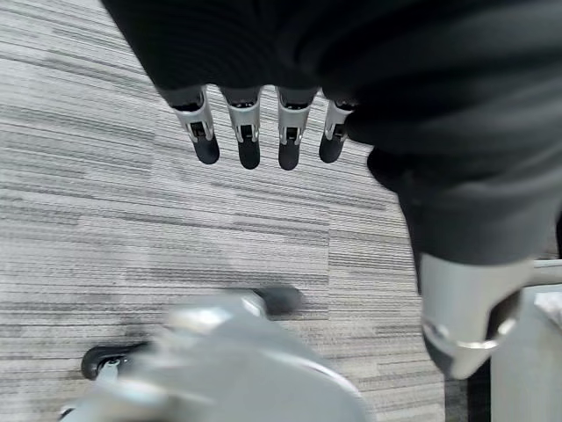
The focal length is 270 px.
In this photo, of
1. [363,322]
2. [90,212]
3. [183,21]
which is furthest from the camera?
[363,322]

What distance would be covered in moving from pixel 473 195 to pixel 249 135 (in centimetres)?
14.5

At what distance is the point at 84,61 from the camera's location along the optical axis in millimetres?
614

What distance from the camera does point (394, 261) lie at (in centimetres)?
82.7

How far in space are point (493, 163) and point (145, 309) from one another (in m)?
0.654

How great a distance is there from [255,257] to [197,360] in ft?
1.386

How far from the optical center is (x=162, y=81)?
79 millimetres

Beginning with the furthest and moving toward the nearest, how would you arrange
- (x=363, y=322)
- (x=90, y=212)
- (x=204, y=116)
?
(x=363, y=322)
(x=90, y=212)
(x=204, y=116)

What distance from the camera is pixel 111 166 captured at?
23.60 inches

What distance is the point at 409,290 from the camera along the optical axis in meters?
0.832

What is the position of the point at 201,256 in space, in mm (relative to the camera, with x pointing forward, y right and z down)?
(631, -195, 67)

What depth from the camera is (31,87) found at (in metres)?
0.572

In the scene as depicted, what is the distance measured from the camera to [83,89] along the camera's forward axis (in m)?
0.605

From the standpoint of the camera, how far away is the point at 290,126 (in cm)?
15.5

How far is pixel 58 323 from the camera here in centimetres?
53.1

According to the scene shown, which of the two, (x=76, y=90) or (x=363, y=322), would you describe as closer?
(x=76, y=90)

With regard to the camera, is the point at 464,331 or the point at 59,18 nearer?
the point at 464,331

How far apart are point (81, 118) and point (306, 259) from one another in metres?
0.603

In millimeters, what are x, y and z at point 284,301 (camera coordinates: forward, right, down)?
(683, -4, 184)

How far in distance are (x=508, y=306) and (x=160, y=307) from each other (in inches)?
24.96

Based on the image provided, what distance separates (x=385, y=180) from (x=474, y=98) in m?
0.023

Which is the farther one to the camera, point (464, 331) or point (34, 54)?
point (34, 54)

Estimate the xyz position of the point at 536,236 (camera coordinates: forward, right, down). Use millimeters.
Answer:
(56, 51, 2)
